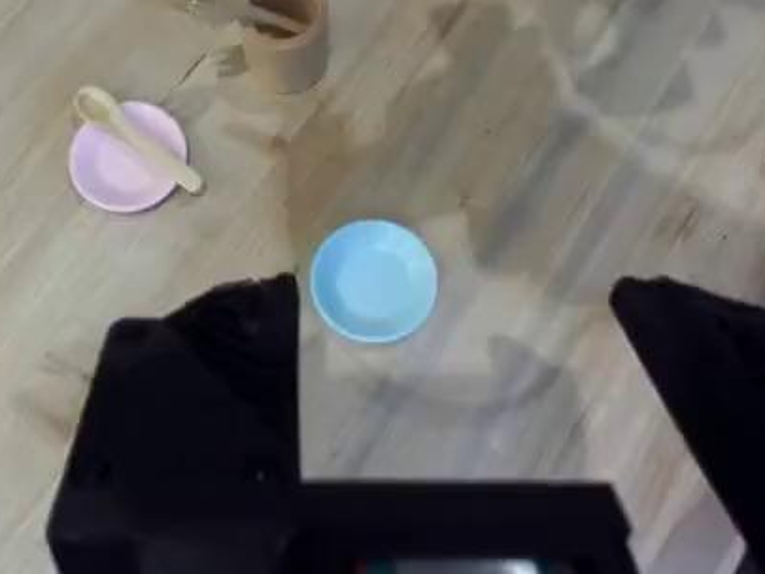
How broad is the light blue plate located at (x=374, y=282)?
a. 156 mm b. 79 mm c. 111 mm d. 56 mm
b
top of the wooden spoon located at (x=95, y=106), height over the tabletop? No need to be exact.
19 mm.
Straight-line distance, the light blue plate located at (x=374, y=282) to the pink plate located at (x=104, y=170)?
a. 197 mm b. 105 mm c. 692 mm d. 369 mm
a
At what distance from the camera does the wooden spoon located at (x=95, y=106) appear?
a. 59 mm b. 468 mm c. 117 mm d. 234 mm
b
